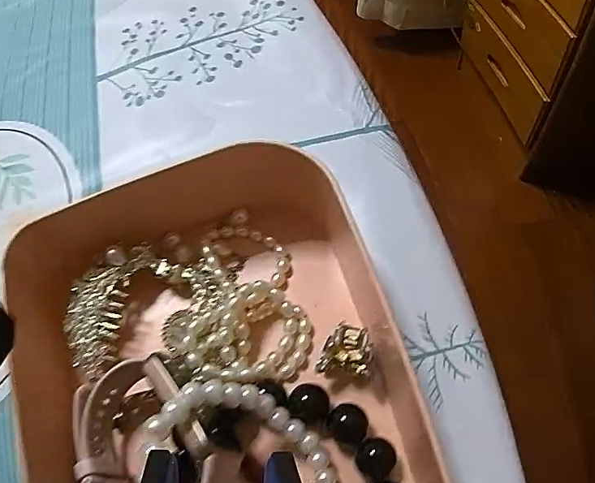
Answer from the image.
The range from the camera to the spot at 540,295 is 89.3cm.
From the lens, the spot at 353,293 is about 19.8cm away.
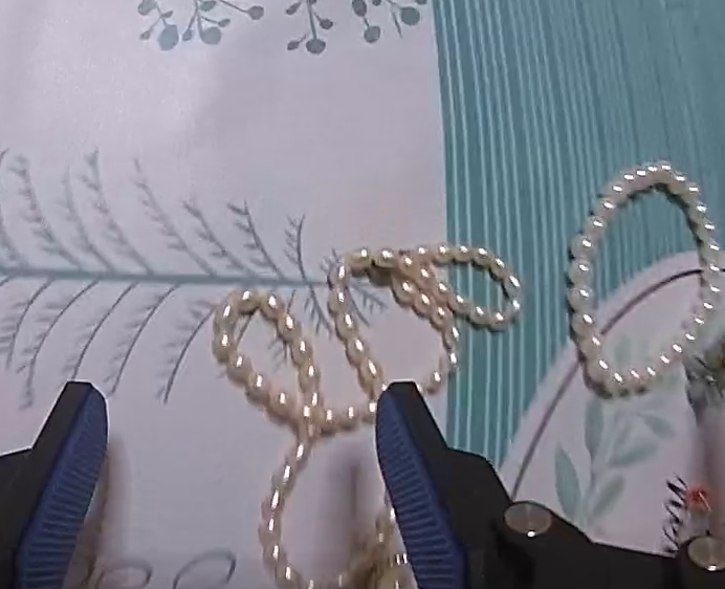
The range from the camera to the spot at 409,456 is 10.2cm.
From the lens, the spot at 685,187 is about 21.0cm away.
